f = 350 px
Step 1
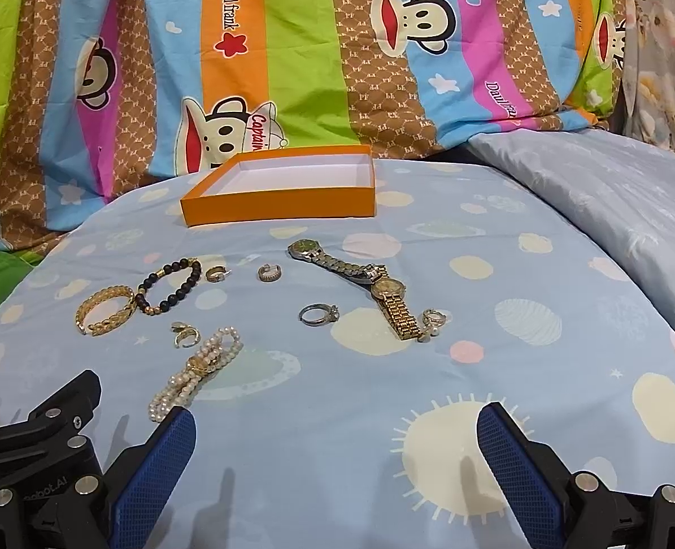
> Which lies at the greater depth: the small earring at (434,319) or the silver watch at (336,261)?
The silver watch
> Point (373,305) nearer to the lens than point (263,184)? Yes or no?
Yes
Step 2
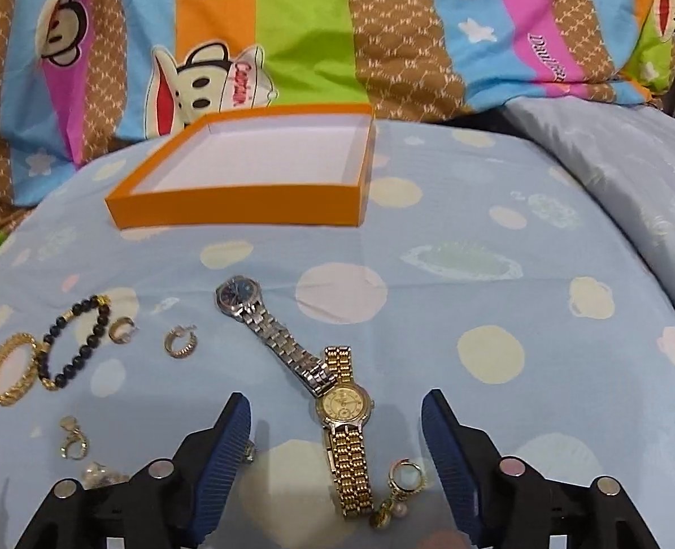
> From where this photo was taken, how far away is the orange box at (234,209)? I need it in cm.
Approx. 23.4 centimeters
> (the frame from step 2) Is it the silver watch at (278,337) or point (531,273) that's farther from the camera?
Point (531,273)
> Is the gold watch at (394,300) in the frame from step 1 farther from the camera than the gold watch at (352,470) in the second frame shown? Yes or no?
Yes
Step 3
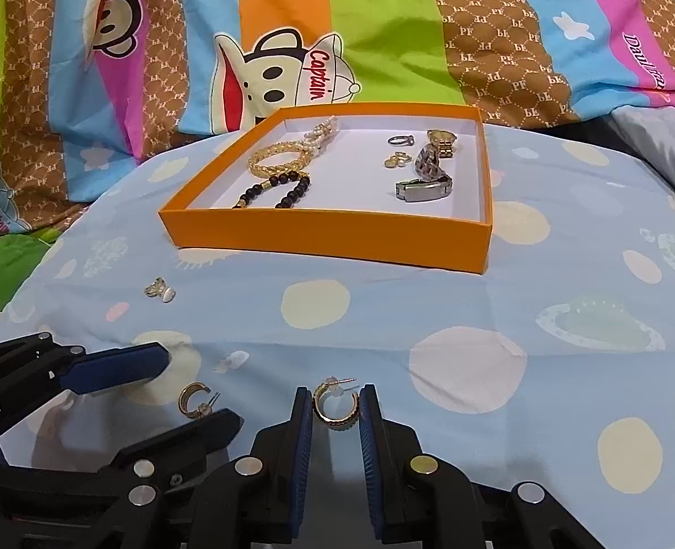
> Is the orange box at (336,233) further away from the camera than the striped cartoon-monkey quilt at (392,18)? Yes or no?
No
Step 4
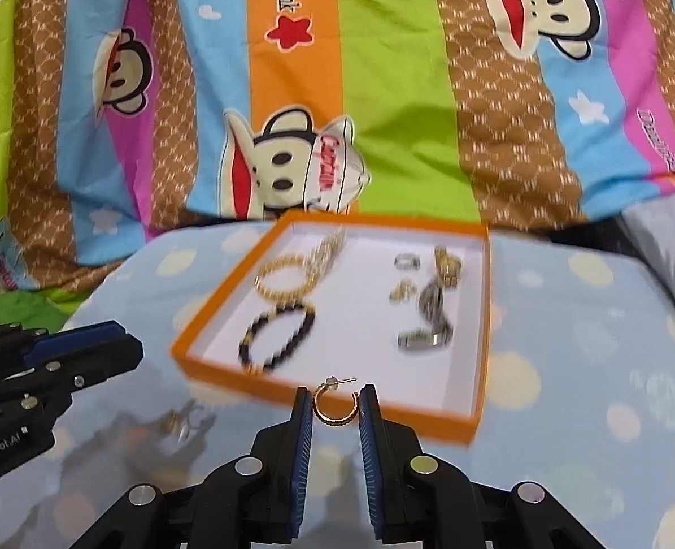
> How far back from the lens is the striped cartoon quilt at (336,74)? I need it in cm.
Approx. 43.4 centimeters
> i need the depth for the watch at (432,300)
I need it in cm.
Approx. 26.5 centimeters
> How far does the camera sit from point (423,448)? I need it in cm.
Approx. 17.6 centimeters
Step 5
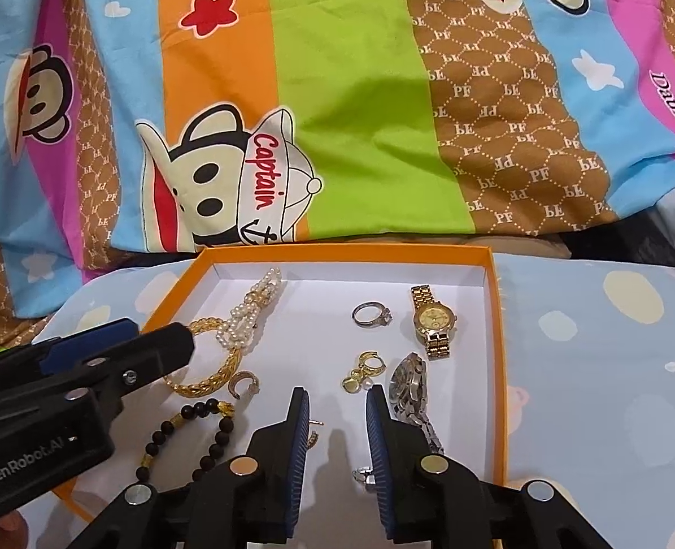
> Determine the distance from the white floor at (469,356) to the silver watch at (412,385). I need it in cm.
Approx. 4.1 centimeters
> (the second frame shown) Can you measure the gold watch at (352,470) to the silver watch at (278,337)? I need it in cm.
Approx. 7.4 centimeters
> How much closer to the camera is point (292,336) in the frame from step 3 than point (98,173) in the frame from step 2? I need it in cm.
21.3 centimeters
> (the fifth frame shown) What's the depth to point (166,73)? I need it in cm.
Approx. 31.8 centimeters
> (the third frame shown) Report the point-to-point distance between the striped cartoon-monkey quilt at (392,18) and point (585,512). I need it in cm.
Approx. 52.2 centimeters
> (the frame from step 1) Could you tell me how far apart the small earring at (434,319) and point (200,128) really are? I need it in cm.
Approx. 57.4 centimeters
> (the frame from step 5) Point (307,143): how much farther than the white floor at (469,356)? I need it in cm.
Approx. 16.1 centimeters
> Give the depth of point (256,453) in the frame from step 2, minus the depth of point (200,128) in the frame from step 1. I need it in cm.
-45.5 centimeters
